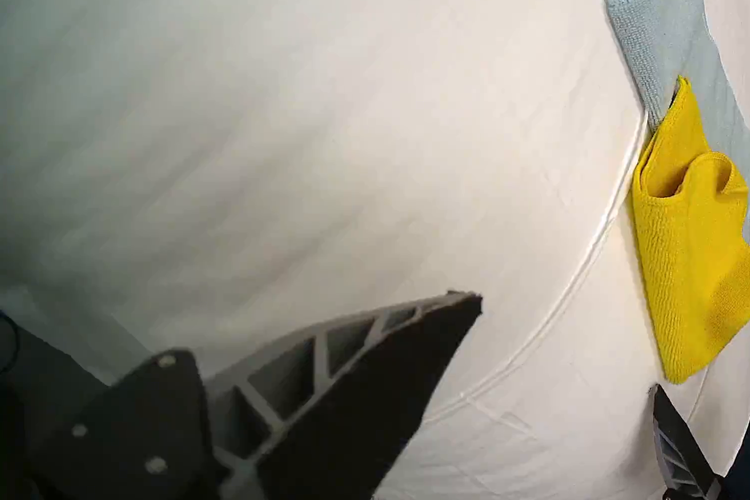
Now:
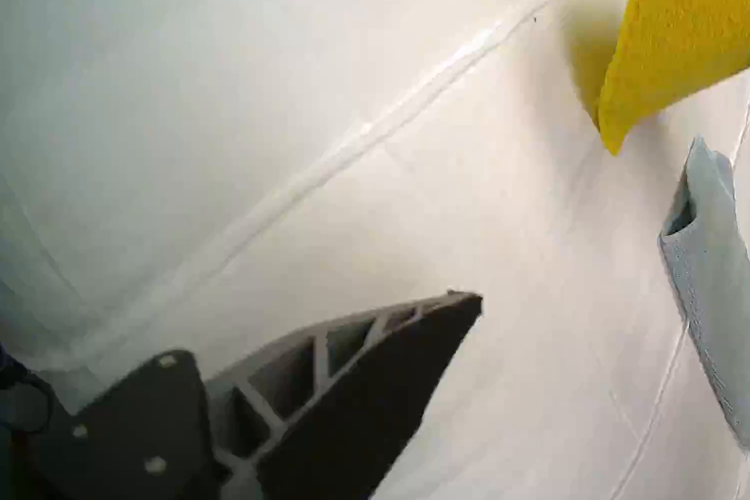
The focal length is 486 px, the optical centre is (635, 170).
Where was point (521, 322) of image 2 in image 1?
[396, 46]
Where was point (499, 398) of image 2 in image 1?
[371, 143]
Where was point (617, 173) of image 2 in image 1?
out of view
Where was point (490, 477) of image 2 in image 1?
[373, 254]
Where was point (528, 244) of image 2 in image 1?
out of view
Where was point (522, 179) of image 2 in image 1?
out of view
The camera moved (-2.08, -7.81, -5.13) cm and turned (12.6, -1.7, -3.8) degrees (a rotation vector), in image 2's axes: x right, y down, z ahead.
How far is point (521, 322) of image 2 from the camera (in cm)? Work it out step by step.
Same point in image 1: (396, 46)
Lens distortion: too large to triangulate
Estimated depth ≈ 21.2 cm
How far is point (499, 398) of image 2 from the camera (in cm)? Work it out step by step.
Same point in image 1: (371, 143)
Lens distortion: too large to triangulate
Estimated depth ≈ 20.0 cm
